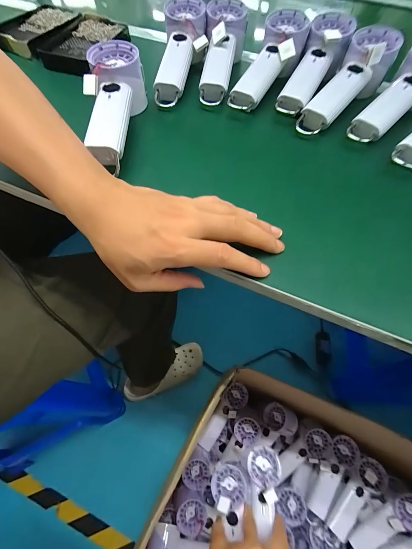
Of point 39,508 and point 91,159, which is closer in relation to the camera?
point 91,159

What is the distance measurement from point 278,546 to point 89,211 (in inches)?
21.68

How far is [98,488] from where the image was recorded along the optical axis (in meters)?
0.736

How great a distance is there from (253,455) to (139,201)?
0.518m

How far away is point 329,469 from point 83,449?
717mm

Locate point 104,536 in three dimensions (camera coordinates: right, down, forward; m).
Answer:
(-0.285, 0.738, 0.688)

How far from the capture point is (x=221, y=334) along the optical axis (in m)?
0.965

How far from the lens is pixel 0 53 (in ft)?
0.716

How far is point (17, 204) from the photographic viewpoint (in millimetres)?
564

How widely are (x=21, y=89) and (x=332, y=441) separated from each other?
2.672 ft

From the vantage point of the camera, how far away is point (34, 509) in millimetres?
708

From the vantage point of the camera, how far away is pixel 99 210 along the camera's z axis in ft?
0.676

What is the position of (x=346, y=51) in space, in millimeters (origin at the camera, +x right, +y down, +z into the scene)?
(195, -310, 339)

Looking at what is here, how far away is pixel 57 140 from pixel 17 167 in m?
0.043

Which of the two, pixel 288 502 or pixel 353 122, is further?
pixel 288 502

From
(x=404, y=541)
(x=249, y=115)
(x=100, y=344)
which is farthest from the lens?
(x=404, y=541)

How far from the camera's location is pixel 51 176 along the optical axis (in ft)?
0.675

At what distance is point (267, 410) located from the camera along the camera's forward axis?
0.629 metres

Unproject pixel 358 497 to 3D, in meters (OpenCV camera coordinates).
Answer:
(0.354, 0.517, 0.566)

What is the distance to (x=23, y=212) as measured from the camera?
0.577 metres

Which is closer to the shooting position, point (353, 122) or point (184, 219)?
point (184, 219)

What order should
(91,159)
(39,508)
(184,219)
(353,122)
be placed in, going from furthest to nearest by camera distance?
(39,508), (353,122), (91,159), (184,219)

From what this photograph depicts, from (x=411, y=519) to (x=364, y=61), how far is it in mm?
841
